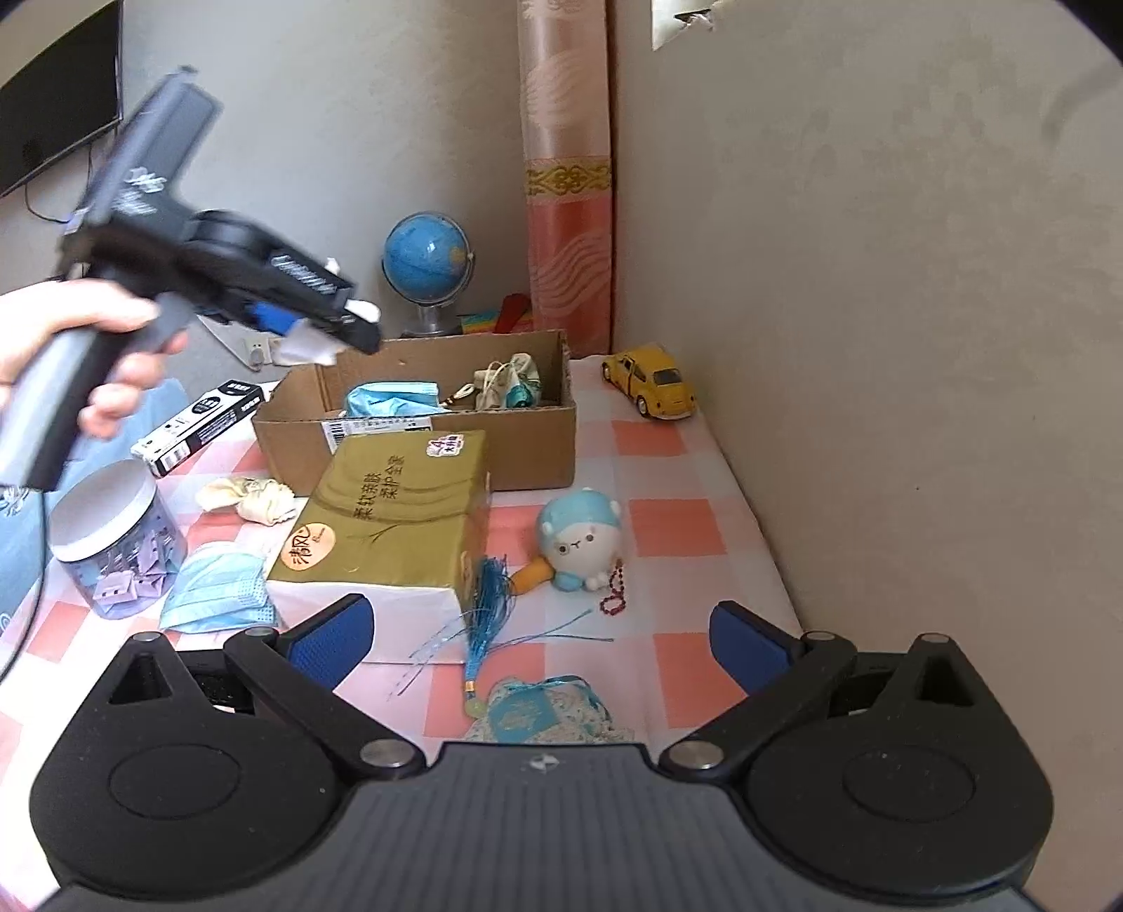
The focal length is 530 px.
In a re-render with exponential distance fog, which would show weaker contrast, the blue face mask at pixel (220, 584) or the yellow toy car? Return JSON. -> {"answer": "the yellow toy car"}
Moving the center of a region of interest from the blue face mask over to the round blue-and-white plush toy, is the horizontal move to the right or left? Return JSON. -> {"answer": "right"}
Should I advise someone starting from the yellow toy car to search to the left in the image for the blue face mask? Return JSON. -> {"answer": "yes"}
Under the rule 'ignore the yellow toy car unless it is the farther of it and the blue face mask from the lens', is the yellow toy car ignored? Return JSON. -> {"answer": "no"}
